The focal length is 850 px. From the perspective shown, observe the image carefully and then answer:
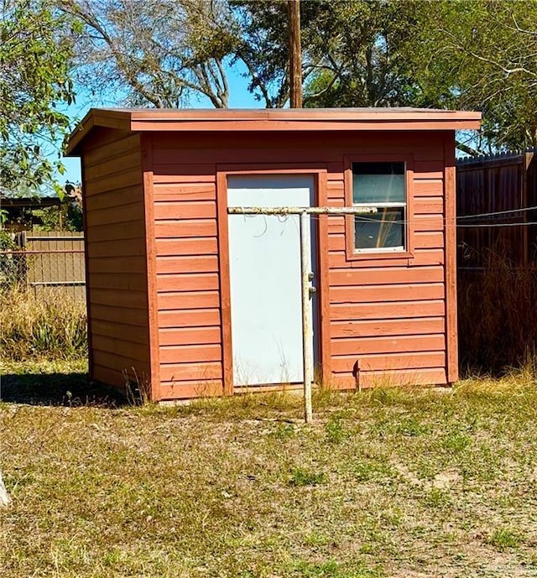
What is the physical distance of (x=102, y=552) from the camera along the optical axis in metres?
4.69

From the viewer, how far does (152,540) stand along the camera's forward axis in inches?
192

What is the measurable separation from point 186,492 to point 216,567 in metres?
1.31

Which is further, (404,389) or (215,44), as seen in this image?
(215,44)

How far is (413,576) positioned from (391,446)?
2621mm

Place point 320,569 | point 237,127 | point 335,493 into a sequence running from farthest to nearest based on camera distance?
point 237,127 → point 335,493 → point 320,569

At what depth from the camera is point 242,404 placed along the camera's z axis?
28.1 feet

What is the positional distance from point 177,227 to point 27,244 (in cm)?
833

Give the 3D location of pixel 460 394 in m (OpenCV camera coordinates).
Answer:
(2.04, 1.13, 9.09)

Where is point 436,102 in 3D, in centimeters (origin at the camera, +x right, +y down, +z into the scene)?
(525, -581, 2661)

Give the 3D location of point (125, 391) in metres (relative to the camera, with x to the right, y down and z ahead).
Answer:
(-1.60, 1.15, 9.55)

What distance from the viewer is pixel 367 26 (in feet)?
89.1

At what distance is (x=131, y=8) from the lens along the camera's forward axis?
2747cm

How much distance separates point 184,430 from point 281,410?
1209 millimetres

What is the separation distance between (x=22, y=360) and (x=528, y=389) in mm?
7453

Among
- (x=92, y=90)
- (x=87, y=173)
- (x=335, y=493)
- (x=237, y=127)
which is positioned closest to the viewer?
(x=335, y=493)

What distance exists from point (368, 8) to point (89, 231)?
18.8 meters

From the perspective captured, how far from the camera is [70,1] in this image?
2117cm

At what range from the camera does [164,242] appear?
876 cm

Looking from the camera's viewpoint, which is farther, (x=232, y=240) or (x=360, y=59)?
(x=360, y=59)

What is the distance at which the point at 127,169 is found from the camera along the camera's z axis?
361 inches

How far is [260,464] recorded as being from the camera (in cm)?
648

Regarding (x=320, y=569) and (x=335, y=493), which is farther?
(x=335, y=493)
